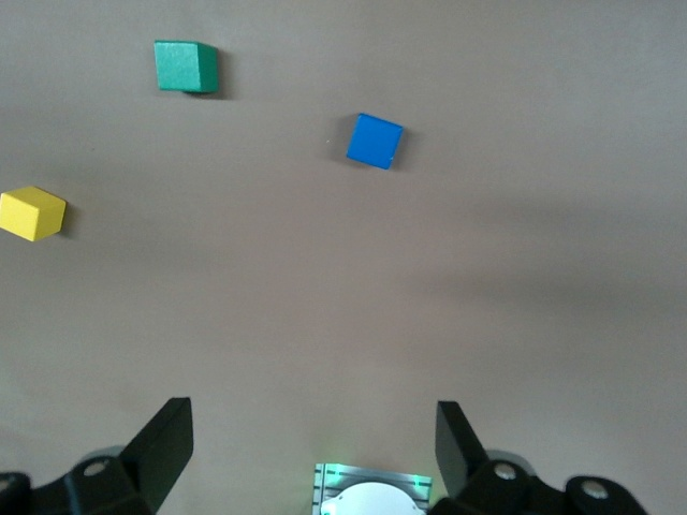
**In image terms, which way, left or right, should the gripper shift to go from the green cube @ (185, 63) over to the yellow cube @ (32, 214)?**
Left.

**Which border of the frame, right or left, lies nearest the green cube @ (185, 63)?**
Left.

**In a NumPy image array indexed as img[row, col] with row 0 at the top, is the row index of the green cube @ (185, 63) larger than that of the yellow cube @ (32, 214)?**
No.

